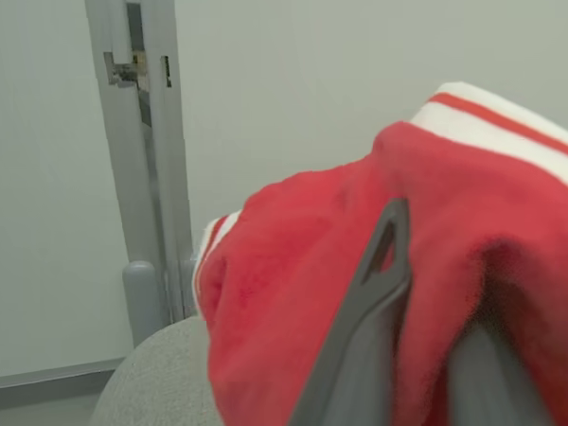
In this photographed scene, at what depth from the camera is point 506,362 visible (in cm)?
6.4

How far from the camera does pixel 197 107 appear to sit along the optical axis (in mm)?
592

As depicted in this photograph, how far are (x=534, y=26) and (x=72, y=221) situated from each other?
0.670m

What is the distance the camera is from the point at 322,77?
0.591m

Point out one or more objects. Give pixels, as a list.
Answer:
- striped garment [555,243]

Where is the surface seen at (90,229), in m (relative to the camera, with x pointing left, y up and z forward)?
(0.234, -0.018, 0.655)

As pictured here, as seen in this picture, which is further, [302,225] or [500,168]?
[302,225]

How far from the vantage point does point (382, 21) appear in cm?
56.5

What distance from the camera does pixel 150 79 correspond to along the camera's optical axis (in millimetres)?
573

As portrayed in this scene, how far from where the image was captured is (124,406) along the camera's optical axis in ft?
1.170

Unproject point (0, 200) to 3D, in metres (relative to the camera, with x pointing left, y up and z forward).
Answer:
(0.317, 0.017, 0.618)

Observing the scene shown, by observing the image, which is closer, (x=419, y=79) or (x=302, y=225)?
(x=302, y=225)

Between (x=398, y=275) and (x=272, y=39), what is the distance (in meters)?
0.529

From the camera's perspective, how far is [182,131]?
0.605 meters

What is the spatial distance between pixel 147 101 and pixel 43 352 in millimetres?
386

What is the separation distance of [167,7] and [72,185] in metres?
0.240

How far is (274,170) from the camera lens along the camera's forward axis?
646 mm
